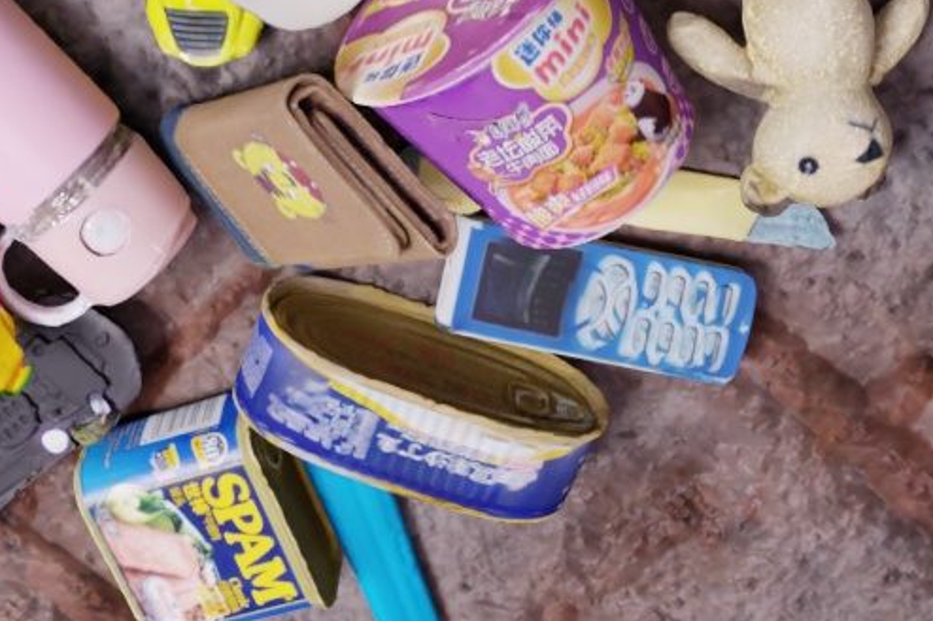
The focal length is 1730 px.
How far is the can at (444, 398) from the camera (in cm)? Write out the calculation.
Edge pixels: (250, 342), (584, 462)
Real size ≈ 14.5 cm
Apparent size = √((584 − 250)² + (462 − 342)²) = 355 px
Depth = focal length × real size / apparent size = 1730 × 14.5 / 355 = 70.7 cm
